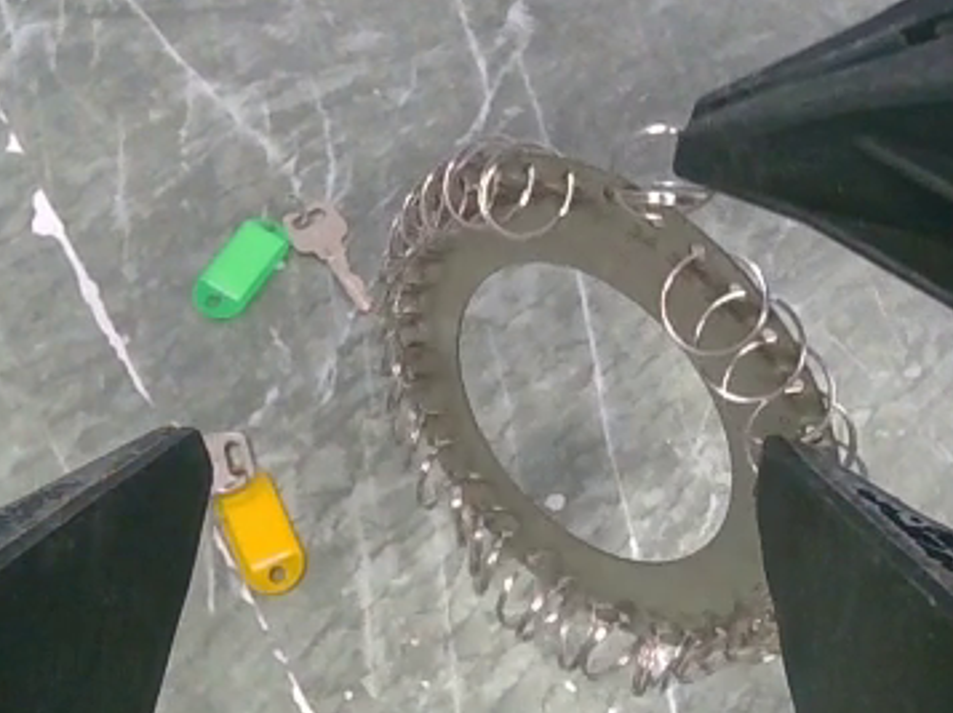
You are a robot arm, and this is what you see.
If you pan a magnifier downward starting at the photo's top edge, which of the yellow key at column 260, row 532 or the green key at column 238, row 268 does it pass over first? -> the green key
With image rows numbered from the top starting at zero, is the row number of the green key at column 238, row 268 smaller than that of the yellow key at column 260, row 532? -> yes
